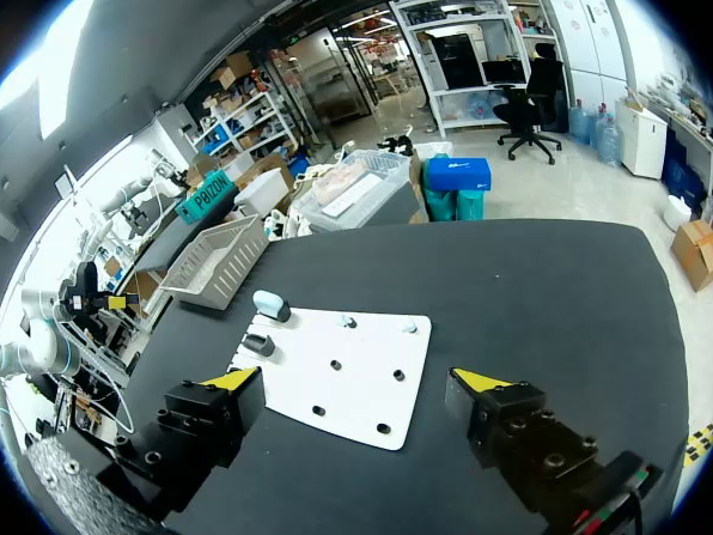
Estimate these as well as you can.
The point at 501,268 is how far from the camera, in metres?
The camera sees the point at 501,268 at a depth of 0.297 m.
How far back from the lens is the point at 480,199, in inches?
From where the picture was taken, the point at 480,199 is about 44.4 in away.
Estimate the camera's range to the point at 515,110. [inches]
The range from the camera to the point at 515,110 is 64.1 in.
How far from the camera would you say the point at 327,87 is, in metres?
From the lens, the point at 327,87 is about 4.551 m away.
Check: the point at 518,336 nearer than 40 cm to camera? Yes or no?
yes
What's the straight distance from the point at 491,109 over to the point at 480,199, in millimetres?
The distance separating the point at 491,109 and the point at 480,199 is roughly 2015 mm.
